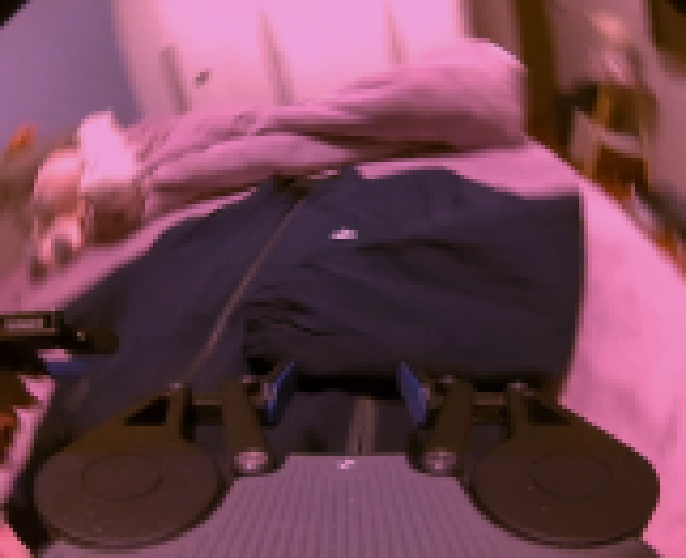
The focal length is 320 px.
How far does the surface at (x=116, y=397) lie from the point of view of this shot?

25.4 centimetres from the camera.

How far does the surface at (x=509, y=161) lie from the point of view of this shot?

It's about 52.3 centimetres away.

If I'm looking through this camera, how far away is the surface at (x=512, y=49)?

The depth is 238.6 centimetres.

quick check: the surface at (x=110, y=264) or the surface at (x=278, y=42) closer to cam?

The surface at (x=110, y=264) is closest.

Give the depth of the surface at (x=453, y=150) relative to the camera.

I'd say 60.8 centimetres.

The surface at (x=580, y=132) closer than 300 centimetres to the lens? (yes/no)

yes

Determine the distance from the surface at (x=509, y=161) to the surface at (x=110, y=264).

They're about 92.5 centimetres apart.

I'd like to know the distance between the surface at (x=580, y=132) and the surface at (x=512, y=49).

Just about 187.9 centimetres.

